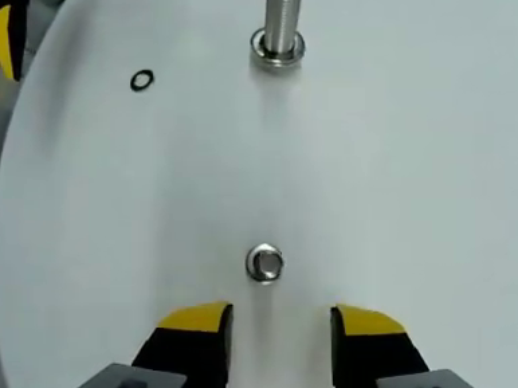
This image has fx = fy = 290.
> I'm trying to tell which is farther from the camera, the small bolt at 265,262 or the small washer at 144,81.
small washer
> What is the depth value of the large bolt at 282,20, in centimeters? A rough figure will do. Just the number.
14
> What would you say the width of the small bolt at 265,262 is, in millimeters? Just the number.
20
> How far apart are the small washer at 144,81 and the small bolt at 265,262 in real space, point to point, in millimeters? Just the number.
146
